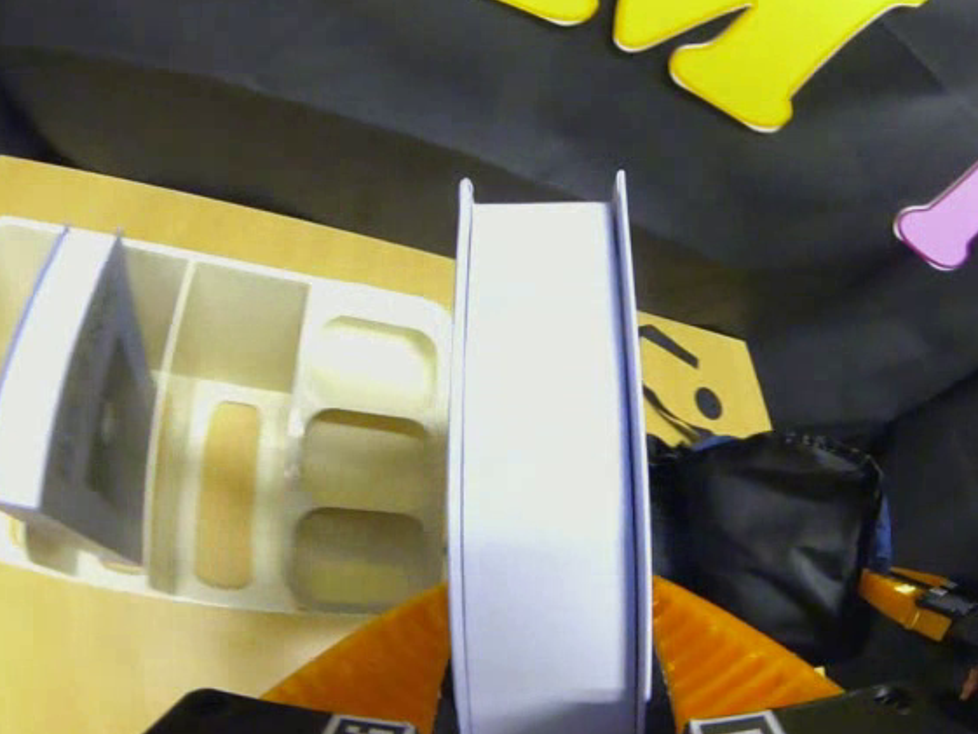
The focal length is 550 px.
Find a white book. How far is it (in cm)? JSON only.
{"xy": [551, 672], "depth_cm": 9.3}
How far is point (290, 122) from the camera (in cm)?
42.7
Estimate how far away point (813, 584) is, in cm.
36.6
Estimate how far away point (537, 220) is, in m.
0.132
